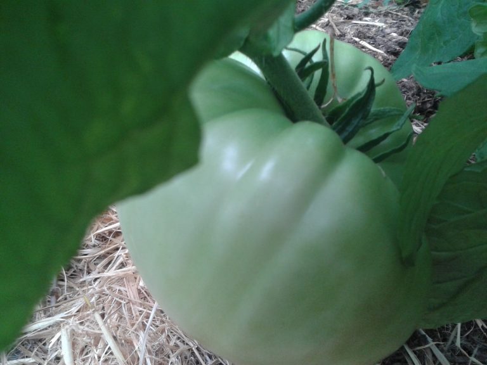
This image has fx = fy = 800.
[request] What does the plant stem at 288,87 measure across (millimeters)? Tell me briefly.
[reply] About 10 millimeters.
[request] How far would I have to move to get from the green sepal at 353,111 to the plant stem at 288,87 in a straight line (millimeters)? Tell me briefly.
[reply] Estimated: 27 millimeters.
